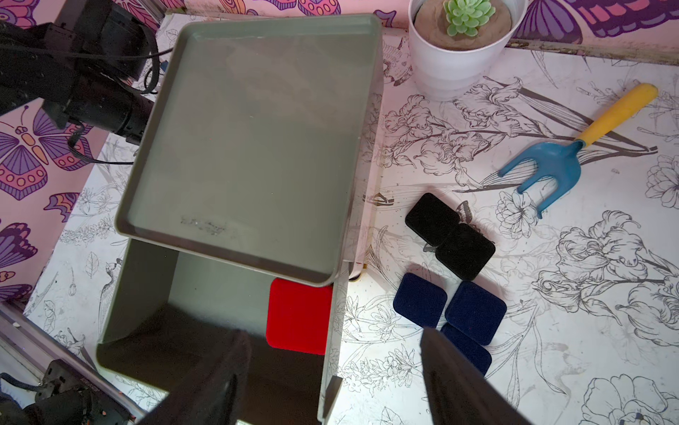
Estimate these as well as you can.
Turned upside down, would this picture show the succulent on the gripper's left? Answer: yes
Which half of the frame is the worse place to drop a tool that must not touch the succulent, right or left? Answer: right
